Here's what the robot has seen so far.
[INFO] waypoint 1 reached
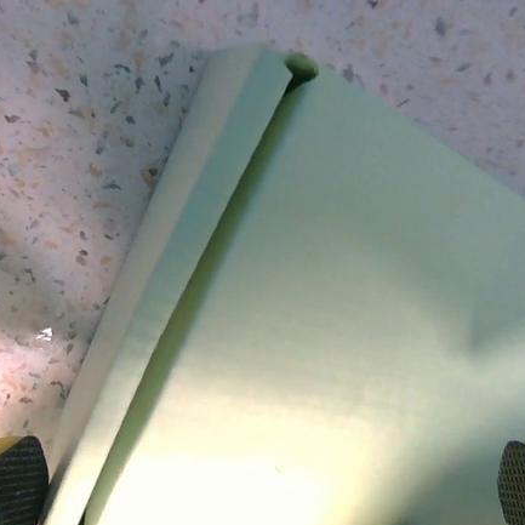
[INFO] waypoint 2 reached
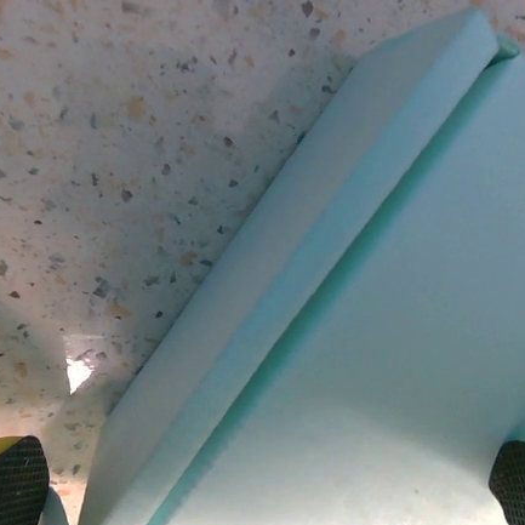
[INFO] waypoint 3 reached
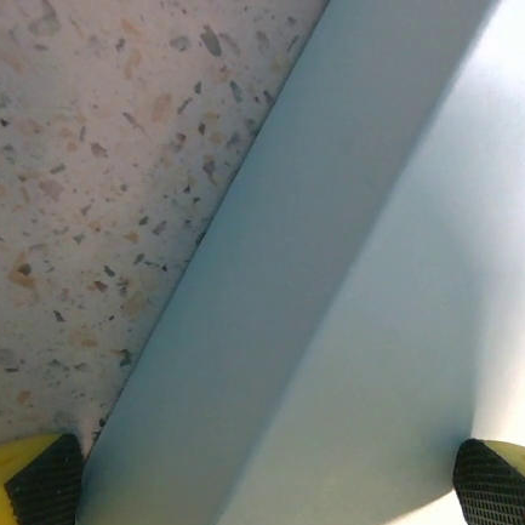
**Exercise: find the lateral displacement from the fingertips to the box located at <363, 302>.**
1.3 cm right

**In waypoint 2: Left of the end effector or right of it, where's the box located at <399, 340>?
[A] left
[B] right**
B

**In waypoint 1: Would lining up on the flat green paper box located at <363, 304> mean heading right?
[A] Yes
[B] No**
A

